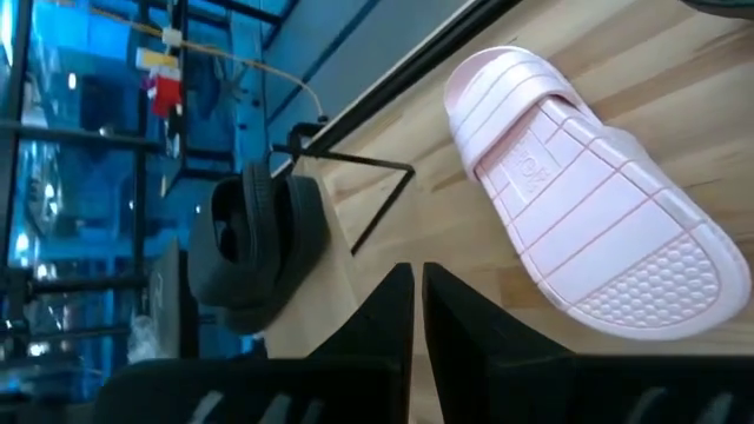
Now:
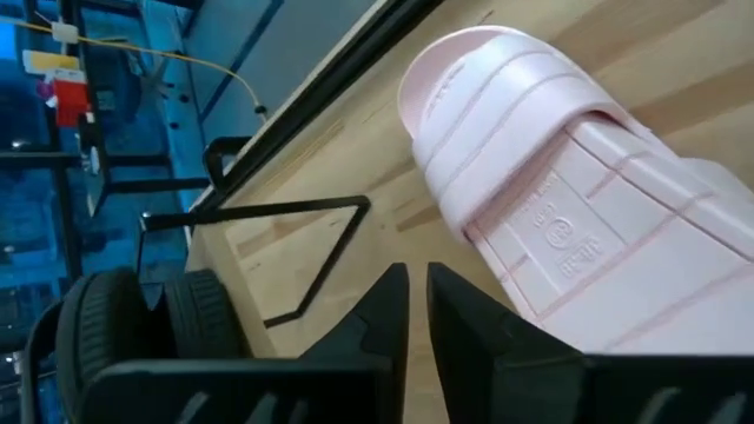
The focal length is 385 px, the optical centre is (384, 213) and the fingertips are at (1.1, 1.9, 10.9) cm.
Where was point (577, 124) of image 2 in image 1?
[544, 101]
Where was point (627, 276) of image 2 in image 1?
[559, 186]
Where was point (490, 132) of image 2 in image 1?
[495, 108]
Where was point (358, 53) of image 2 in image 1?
[419, 62]
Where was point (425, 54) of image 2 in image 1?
[464, 64]
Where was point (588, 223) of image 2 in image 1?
[544, 158]
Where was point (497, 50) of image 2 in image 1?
[506, 60]
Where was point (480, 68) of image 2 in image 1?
[494, 72]
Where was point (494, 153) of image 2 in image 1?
[496, 120]
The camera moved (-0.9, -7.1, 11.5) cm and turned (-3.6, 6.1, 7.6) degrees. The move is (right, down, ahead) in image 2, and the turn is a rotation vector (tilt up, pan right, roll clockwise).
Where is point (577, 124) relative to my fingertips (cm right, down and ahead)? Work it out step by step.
Match in image 1: (544, 101)
Lens distortion: small
Corrected for the turn = (544, 101) rotated by (3.6, -6.1, -7.6) degrees = (483, 61)
Parallax in x = 483 − 577 = -94 px
Pixels from centre = 483 − 384 = 99 px
Depth = (focal length × move right − pixels from centre × move ahead) ÷ parallax = (385 × (-0.9) − 99 × 11.5) ÷ (-94) = (-346.5 − 1138.5) ÷ (-94) = -1485 ÷ (-94) = 15.8 cm
Right of the camera = (x − centre x) × depth ÷ focal length = (577 − 384) × 15.8 ÷ 385 = 7.9 cm
Down from the camera = (y − centre y) × depth ÷ focal length = (124 − 213) × 15.8 ÷ 385 = -3.7 cm
From the fingertips = (right, down, depth) − fingertips = (7.9, -3.7, 15.8) − (1.1, 1.9, 10.9) = (6.8, -5.6, 4.9) cm
Would the fingertips close on that exact spot? no
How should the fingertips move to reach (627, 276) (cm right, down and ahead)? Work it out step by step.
Match in image 1: (559, 186)
Lens distortion: small
Corrected for the turn = (559, 186) rotated by (3.6, -6.1, -7.6) degrees = (507, 144)
Parallax in y = 144 − 276 = -132 px
Pixels from centre = 144 − 213 = -69 px
Depth = (focal length × move down − pixels from centre × move ahead) ÷ parallax = (385 × (-7.1) − (-69) × 11.5) ÷ (-132) = (-2733.5 − (-793.5)) ÷ (-132) = -1940 ÷ (-132) = 14.7 cm
Right of the camera = (x − centre x) × depth ÷ focal length = (627 − 384) × 14.7 ÷ 385 = 9.3 cm
Down from the camera = (y − centre y) × depth ÷ focal length = (276 − 213) × 14.7 ÷ 385 = 2.4 cm
From the fingertips = (right, down, depth) − fingertips = (9.3, 2.4, 14.7) − (1.1, 1.9, 10.9) = (8.2, 0.5, 3.8) cm
Would the fingertips close on that exact spot? no
